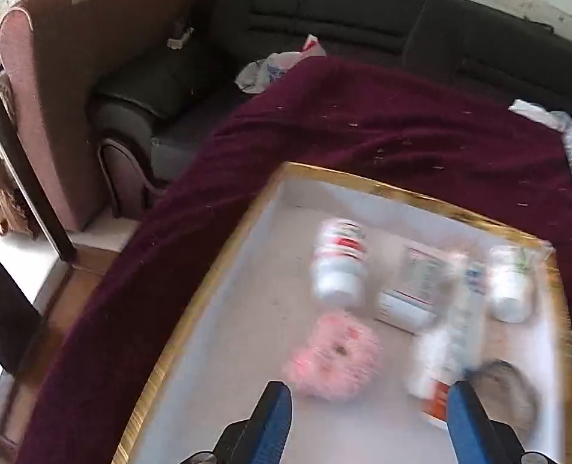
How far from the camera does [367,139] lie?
15.06 inches

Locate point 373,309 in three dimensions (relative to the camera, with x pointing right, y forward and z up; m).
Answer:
(0.059, 0.241, -0.052)

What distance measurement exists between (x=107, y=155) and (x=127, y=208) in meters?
0.237

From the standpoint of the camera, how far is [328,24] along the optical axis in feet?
3.932

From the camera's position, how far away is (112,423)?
176 mm

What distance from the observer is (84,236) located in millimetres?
1288

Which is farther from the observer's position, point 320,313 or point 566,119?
point 566,119

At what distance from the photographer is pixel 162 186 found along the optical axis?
1.169 meters

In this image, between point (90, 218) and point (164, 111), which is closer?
point (164, 111)

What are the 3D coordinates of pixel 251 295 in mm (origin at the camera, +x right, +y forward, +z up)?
(-23, 245, -42)

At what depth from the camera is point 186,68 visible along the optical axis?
3.838ft

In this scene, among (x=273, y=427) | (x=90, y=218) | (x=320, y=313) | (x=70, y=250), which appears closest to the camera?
(x=273, y=427)

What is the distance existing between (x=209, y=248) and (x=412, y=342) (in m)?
0.155

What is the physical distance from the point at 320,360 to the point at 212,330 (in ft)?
0.232

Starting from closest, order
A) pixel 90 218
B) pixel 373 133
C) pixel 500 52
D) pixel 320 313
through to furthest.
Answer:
pixel 320 313 < pixel 373 133 < pixel 500 52 < pixel 90 218

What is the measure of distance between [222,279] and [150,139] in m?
0.986

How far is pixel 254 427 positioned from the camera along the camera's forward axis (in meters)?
0.086

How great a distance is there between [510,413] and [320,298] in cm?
14.2

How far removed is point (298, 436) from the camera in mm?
180

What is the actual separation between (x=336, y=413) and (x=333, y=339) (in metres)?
0.044

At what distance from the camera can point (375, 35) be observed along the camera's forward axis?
3.864 ft

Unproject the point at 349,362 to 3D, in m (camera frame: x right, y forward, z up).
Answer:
(0.032, 0.183, -0.068)

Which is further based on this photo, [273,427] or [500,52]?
[500,52]
